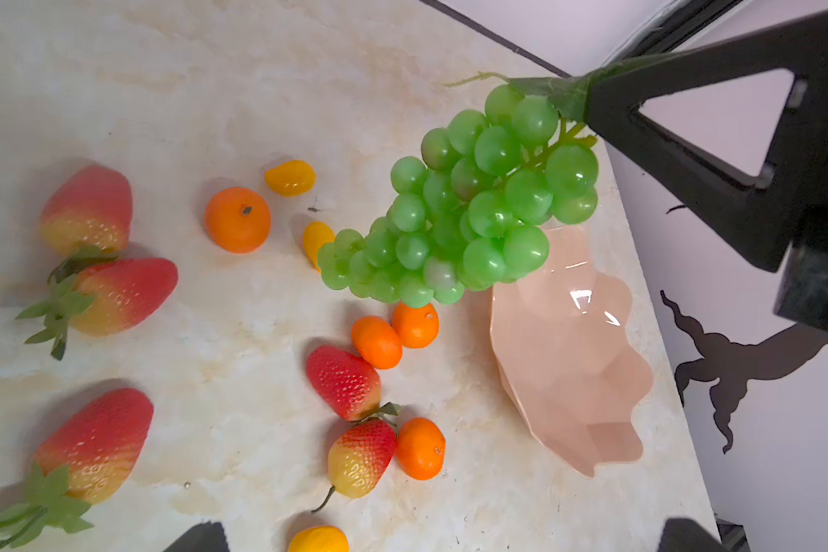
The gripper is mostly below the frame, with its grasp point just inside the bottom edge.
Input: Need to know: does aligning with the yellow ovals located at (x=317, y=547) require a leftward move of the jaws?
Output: yes
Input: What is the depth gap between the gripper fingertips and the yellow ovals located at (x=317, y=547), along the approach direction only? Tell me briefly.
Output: About 4.9 inches.
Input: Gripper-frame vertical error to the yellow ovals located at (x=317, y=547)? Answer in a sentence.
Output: Go 6.8 inches down.
